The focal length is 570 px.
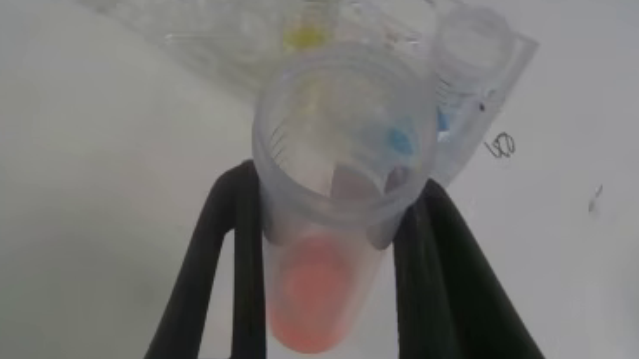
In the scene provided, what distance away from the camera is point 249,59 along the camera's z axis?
0.347 meters

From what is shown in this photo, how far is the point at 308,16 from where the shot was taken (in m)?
0.264

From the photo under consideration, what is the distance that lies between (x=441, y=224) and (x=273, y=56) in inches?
10.15

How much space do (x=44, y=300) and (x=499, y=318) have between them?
0.889ft

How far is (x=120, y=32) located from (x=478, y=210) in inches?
9.63

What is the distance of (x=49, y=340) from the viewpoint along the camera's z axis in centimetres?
28.2

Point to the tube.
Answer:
(325, 267)

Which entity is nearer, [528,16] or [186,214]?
[186,214]

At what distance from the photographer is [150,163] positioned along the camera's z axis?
0.323m

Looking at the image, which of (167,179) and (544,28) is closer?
(167,179)

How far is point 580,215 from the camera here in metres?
0.342

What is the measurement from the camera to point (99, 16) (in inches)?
13.93

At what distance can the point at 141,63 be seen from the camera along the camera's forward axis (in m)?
0.345

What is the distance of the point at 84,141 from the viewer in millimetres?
323

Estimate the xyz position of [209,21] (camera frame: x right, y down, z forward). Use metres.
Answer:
(-0.069, -0.098, 0.352)

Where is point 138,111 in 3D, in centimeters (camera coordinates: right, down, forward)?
(-10.9, -4.1, 33.4)

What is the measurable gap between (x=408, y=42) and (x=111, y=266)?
0.744 ft
